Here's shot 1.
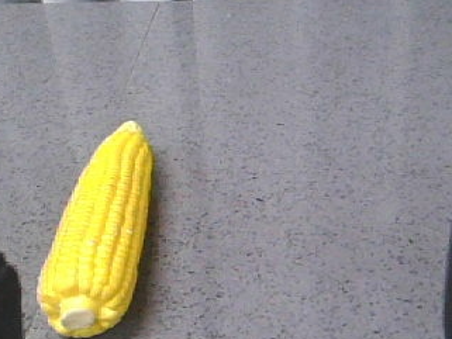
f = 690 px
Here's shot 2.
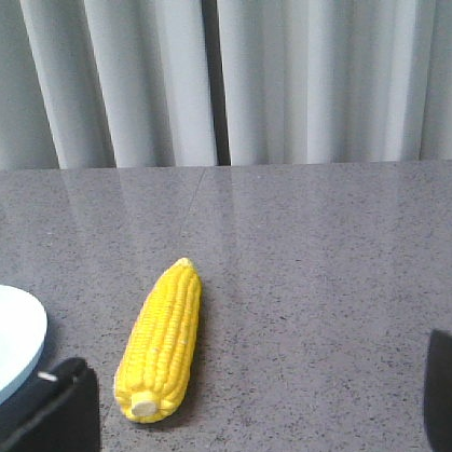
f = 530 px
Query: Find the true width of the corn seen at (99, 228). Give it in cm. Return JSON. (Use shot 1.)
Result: {"value_cm": 4.9}
